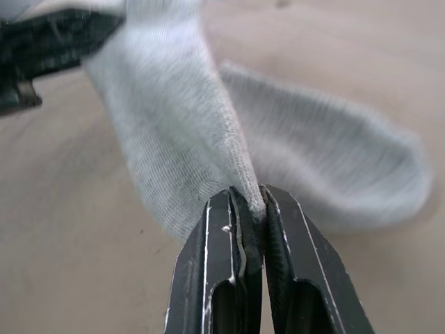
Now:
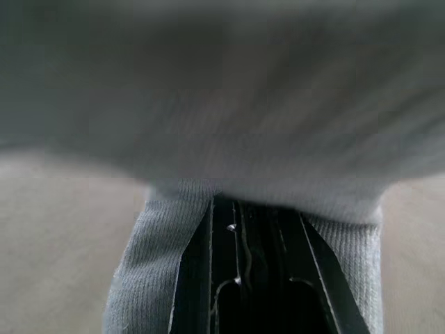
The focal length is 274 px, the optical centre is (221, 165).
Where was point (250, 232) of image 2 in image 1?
on the gripper
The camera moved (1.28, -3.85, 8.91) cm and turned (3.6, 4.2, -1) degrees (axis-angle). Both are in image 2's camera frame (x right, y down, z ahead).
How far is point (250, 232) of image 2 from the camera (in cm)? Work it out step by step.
In image 1: it moves with the camera, so can't triangulate
Depth by eye ≈ 6.7 cm
